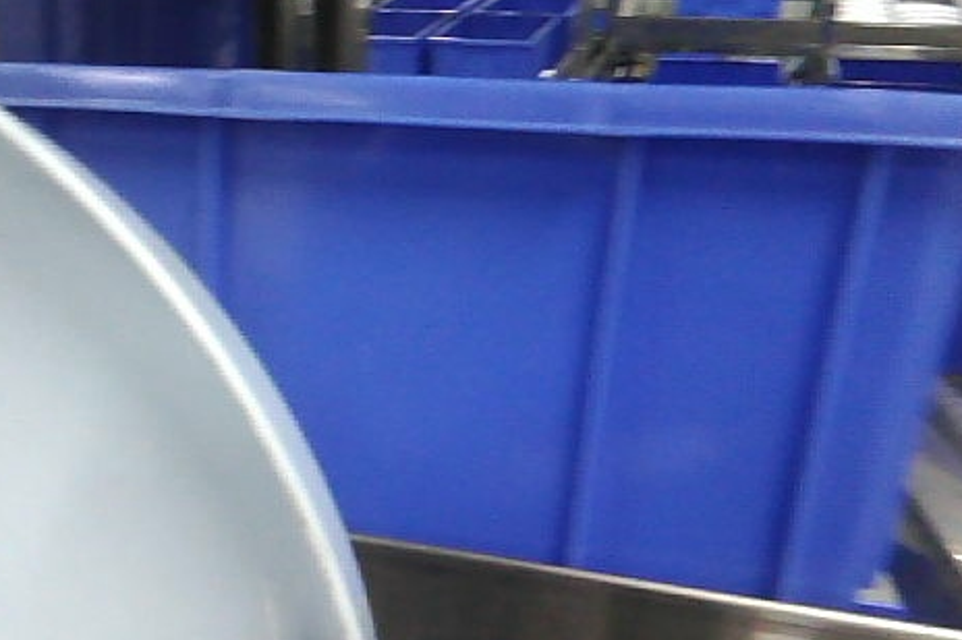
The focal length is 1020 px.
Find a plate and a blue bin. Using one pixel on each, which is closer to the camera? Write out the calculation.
Plate: at (21, 500), depth ~ 13.9 cm
Blue bin: at (610, 328), depth ~ 32.4 cm
Depths: 13.9 < 32.4
Answer: plate
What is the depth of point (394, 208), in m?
0.333
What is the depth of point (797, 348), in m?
0.314
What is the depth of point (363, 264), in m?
0.344
